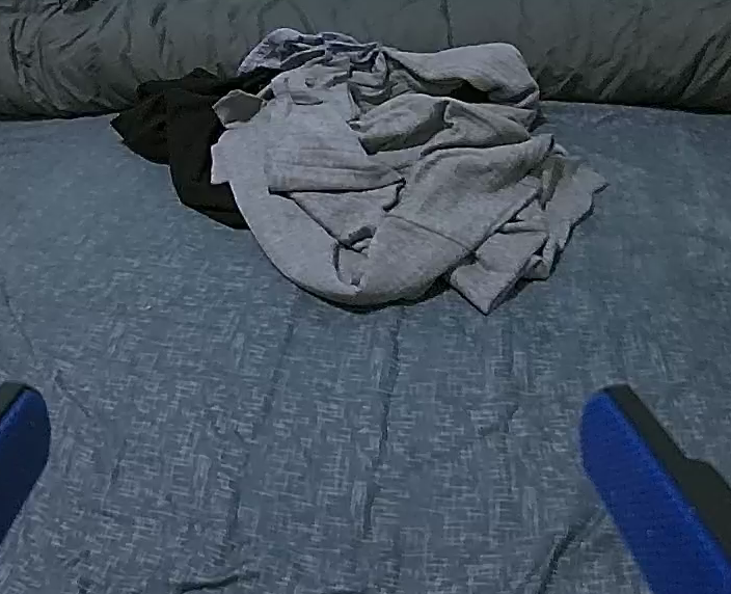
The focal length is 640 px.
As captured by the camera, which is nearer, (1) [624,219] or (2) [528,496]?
(2) [528,496]

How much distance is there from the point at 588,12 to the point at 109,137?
805 millimetres

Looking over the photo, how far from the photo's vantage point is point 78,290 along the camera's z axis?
0.685 m

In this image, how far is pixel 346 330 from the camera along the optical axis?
62.9cm

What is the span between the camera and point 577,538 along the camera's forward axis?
1.485 ft

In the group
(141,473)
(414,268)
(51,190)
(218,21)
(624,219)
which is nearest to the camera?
(141,473)

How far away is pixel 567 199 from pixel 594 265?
0.124 meters

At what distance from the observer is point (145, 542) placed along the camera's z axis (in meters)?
0.464

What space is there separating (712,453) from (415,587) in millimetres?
276

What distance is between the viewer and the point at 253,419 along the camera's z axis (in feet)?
1.811

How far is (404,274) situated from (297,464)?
228mm

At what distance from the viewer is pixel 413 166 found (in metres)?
0.729

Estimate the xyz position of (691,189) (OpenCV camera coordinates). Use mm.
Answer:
(442, -130, 772)

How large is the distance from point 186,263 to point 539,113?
1.828 feet

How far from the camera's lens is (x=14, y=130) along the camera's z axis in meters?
0.998

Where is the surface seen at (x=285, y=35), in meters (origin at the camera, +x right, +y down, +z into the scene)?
(-0.117, -0.386, 0.883)

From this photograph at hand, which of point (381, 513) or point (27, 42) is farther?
point (27, 42)

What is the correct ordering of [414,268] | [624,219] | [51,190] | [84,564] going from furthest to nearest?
[51,190]
[624,219]
[414,268]
[84,564]

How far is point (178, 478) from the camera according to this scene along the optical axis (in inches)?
19.96

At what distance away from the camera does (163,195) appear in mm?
824

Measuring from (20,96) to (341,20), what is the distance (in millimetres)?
595

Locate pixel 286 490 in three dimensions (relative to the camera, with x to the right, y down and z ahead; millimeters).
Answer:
(-62, 159, 500)

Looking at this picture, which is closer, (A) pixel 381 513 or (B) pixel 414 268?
(A) pixel 381 513
